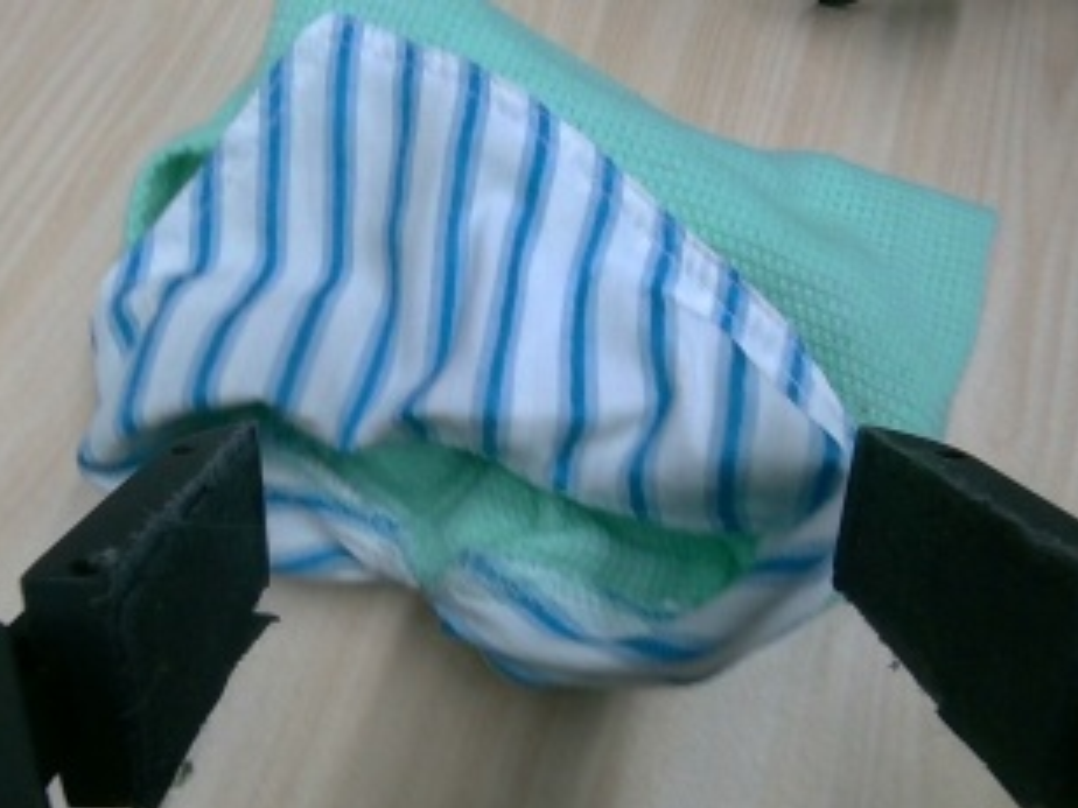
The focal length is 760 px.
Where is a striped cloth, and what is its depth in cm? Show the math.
Pixel: (411, 288)
Edges: (397, 580), (604, 159)
Size in the image = √((604 − 397)² + (580 − 159)²) = 469 px
Actual size ≈ 8.3 cm
Depth = focal length × actual size / size in the image = 760 × 8.3 / 469 = 13.4 cm
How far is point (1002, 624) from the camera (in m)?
0.071
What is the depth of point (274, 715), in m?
0.142
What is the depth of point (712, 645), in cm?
12.7
